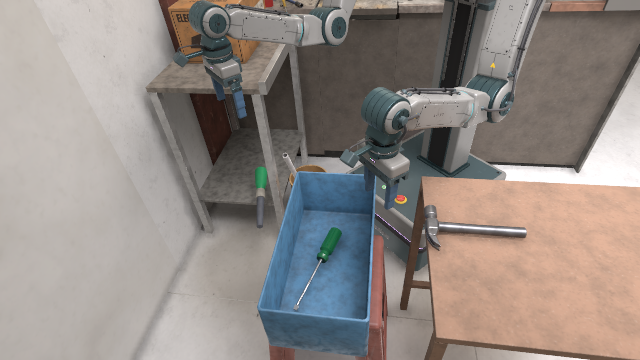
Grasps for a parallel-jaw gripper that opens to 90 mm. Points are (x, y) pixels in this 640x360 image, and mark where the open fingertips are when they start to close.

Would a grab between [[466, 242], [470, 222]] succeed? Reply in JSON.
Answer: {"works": true}

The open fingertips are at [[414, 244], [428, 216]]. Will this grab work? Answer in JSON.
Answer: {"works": false, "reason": "finger_hits_object"}

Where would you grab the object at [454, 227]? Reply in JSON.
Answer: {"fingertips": [[455, 242], [459, 221]]}

